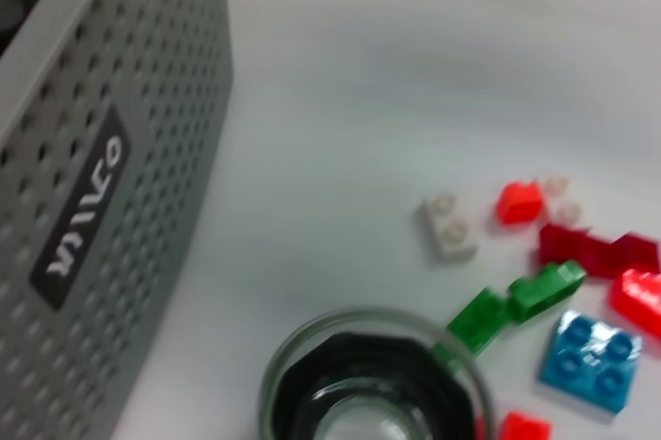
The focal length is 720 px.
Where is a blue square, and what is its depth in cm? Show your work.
Position in the image: (592, 359)
Opposite edges: (579, 396), (607, 325)
Apparent span = √((607 − 579)² + (396 − 325)²) = 76 px
True span ≈ 3.1 cm
Distance = focal length × true span / apparent span = 720 × 3.1 / 76 = 29.4 cm
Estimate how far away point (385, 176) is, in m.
0.330
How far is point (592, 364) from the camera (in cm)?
27.5
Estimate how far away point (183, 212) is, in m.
0.283
